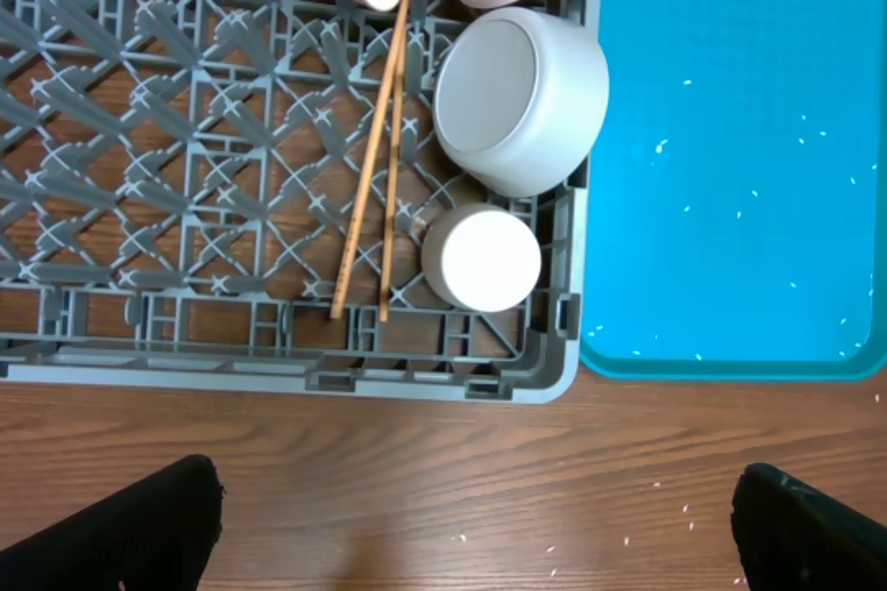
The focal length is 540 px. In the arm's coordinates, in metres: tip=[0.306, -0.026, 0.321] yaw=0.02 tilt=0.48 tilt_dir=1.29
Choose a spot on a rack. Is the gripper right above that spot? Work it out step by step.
Rack: pixel (197, 355)
Going straight down, the gripper lands at: (412, 340)
Error right in the image ≈ -0.142 m
Error up in the image ≈ -0.006 m
Image right, in the arm's axes = (cos(yaw), sin(yaw)) = (cos(0.02), sin(0.02)) = (1.000, 0.020)
Image up, in the arm's axes = (-sin(yaw), cos(yaw)) = (-0.020, 1.000)
Move = error right * image right + error up * image up = -0.142 * (1.000, 0.020) + (-0.006) * (-0.020, 1.000) = (-0.142, -0.009) m
Goal = tip + move = (0.306, -0.026) + (-0.142, -0.009) = (0.164, -0.035) m
Length of the move = sqrt((-0.142)^2 + (-0.009)^2) = 0.142 m
Lined up (within 0.02 m)? 0.142 >= 0.02, so no
